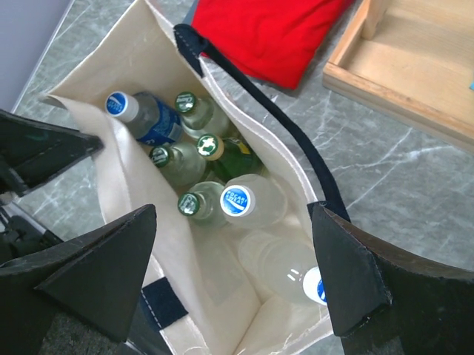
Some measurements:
Prompt: Between the blue-labelled bottle located at (150, 120) and the shallow wooden tray located at (402, 62), which object is the farther one from the gripper's fingertips? Answer in JSON.
Response: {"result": "shallow wooden tray"}

Prompt: Looking through the camera, how would the shallow wooden tray located at (402, 62) have to move, left/right, up/down and forward/back, to end up at the dark green bottle located at (232, 159)? Report lengths in m. Count left and down and forward as positive. Answer in JSON.
Response: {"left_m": 0.259, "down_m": 0.155, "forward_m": -0.085}

